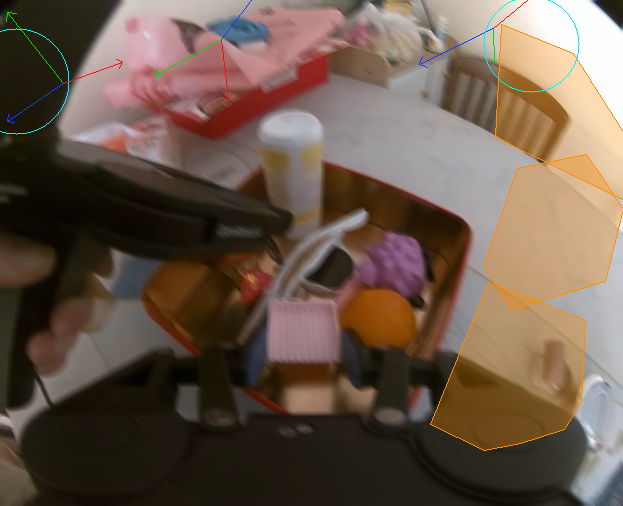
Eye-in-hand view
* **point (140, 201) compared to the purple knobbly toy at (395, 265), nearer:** point (140, 201)
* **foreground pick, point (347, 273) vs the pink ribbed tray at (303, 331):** the pink ribbed tray at (303, 331)
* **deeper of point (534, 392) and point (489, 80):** point (489, 80)
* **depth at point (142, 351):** 9 inches
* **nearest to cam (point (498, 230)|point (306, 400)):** point (306, 400)
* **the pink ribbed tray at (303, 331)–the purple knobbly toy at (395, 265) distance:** 4 inches
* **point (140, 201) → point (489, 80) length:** 42 inches
